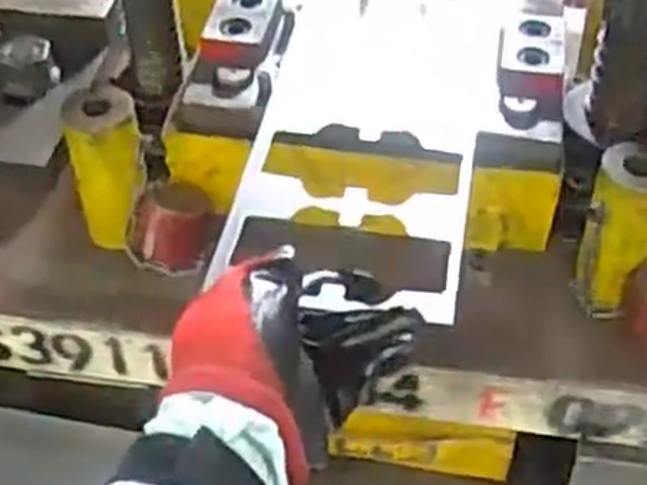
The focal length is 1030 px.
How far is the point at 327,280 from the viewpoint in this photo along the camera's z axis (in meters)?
0.511

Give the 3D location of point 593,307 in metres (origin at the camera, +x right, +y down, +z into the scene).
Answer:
(0.158, 0.038, 0.598)

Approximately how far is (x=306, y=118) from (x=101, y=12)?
0.225 meters

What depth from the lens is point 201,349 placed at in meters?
0.425

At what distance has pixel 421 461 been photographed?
64.7cm

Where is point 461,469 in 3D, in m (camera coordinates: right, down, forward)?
(0.087, 0.143, 0.651)

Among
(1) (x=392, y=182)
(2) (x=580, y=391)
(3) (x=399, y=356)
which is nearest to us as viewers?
(3) (x=399, y=356)

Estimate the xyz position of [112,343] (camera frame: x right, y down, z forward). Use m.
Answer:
(-0.121, 0.058, 0.607)

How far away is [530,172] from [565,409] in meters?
0.139

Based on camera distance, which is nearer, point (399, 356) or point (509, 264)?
point (399, 356)

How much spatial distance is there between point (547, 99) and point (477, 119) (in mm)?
52

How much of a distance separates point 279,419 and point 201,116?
260 millimetres

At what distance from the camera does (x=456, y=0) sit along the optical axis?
26.56 inches

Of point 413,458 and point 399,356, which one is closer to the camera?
point 399,356

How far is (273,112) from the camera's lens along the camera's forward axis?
0.601 metres

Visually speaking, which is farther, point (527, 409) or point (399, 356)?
point (527, 409)

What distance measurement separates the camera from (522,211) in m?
0.619

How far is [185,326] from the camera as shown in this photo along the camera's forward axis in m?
0.447

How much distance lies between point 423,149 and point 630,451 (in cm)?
20.7

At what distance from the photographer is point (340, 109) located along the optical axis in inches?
23.69

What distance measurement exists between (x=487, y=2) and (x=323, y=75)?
13.2cm

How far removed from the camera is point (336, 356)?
0.468m

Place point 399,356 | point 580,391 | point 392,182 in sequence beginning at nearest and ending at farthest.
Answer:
point 399,356 < point 580,391 < point 392,182
